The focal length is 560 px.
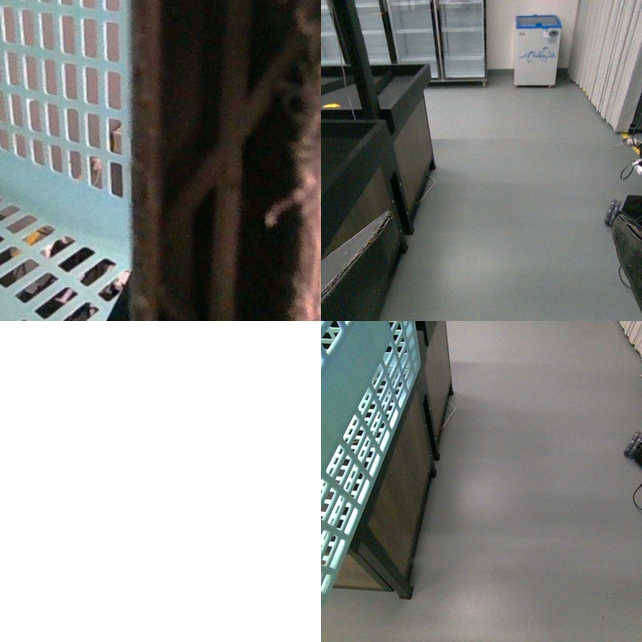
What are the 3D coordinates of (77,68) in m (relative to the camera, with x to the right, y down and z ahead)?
(-0.046, -0.050, 0.303)

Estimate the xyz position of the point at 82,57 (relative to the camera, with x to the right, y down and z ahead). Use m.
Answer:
(-0.041, -0.055, 0.293)

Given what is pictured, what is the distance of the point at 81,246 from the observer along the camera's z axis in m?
0.325

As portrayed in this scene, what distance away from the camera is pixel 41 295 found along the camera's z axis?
29.0 centimetres

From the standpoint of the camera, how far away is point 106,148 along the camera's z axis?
0.309 metres

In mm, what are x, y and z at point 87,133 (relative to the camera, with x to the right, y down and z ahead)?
(-41, -16, 313)

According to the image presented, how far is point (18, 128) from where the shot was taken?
0.346 m

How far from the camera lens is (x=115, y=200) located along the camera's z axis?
0.317m

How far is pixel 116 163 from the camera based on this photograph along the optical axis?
1.010ft

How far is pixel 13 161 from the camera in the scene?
35.4 centimetres

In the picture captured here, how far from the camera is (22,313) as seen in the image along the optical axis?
28.0 centimetres

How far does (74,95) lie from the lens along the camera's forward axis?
312mm
